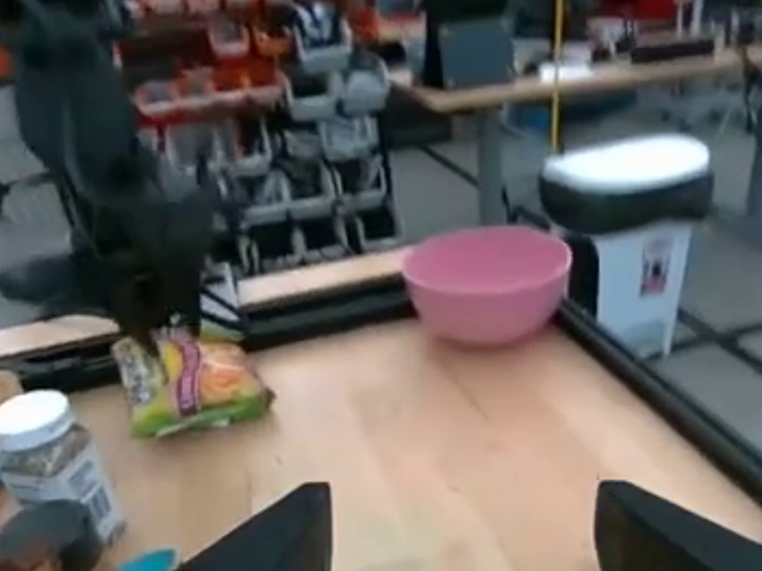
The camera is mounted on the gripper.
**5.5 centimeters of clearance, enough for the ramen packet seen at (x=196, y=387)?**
nope

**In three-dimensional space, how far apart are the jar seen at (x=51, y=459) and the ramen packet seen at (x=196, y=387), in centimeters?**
15.7 centimeters

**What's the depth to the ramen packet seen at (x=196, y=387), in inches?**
21.7 inches

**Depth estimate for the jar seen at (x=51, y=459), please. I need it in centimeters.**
40.7 centimeters

